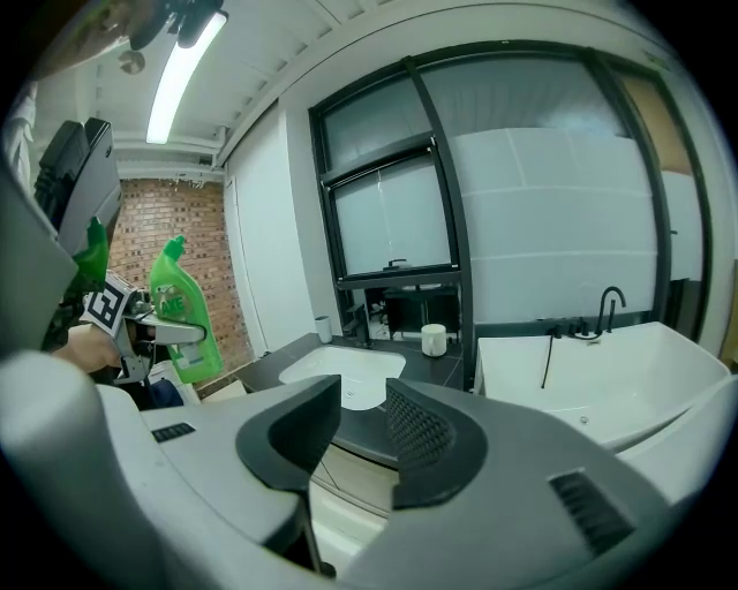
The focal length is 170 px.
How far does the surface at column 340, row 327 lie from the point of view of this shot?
56.2in.
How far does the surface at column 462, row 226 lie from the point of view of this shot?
34.0in.
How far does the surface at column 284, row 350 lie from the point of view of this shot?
30.6in.
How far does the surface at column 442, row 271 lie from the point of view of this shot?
39.0in.
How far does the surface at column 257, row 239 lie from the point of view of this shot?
53.1in.
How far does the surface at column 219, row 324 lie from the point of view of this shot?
63.5in.
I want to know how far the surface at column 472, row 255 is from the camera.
37.3in.
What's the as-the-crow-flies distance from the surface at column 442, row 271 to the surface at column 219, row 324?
88.8in.
